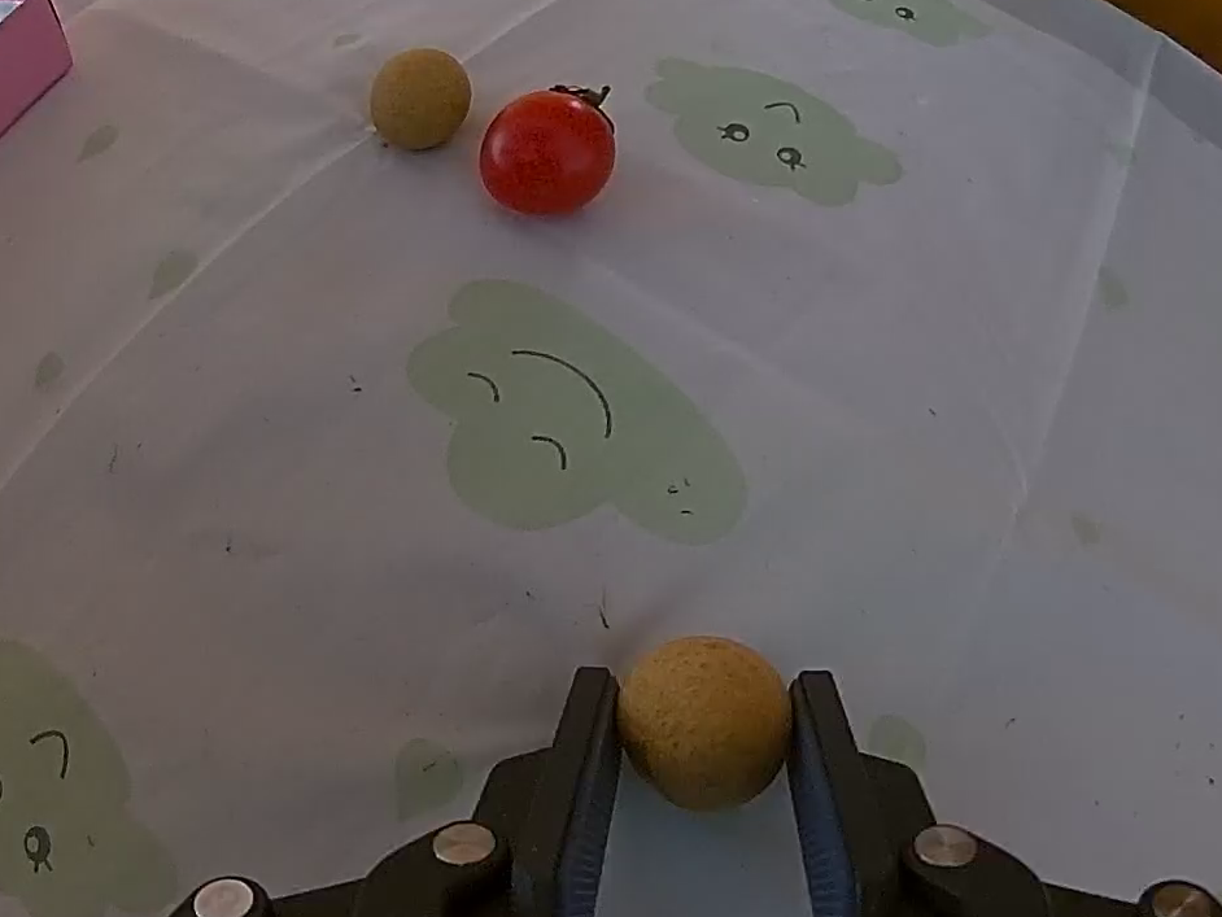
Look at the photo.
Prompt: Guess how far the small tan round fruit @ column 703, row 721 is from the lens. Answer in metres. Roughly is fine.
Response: 0.10 metres

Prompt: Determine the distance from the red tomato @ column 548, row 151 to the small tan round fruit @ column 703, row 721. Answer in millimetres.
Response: 113 millimetres

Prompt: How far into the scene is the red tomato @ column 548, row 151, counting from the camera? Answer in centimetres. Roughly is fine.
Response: 15 centimetres

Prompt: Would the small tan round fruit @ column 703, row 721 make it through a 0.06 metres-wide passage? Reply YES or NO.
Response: YES

